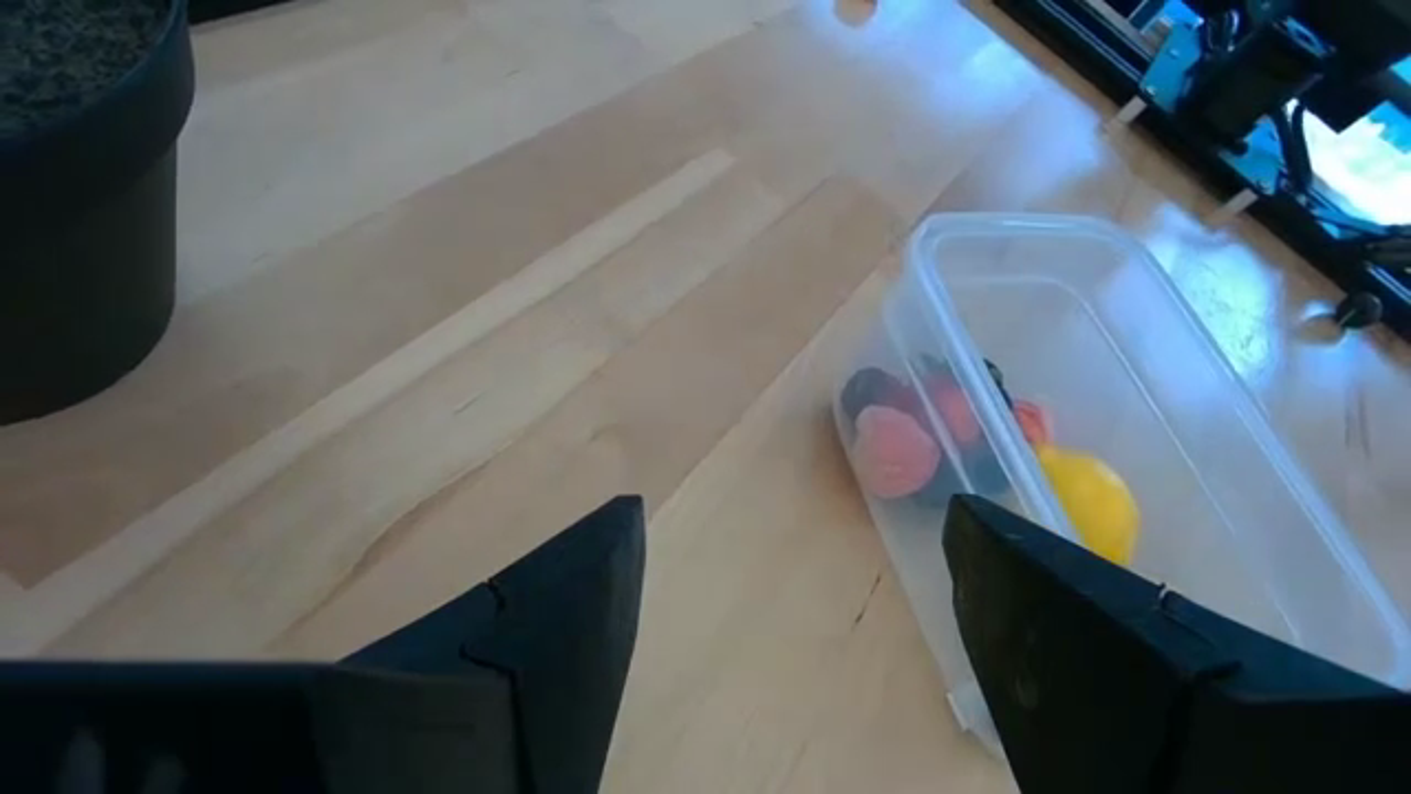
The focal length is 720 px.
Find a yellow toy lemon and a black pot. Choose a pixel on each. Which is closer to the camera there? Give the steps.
Yellow toy lemon: at (1090, 488), depth: about 25.9 cm
Black pot: at (91, 164), depth: about 12.8 cm
Compare the depths: 12.8 < 25.9
Closer to the camera: black pot
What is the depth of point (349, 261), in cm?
23.9
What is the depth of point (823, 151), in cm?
37.9
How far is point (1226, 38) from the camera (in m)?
0.595
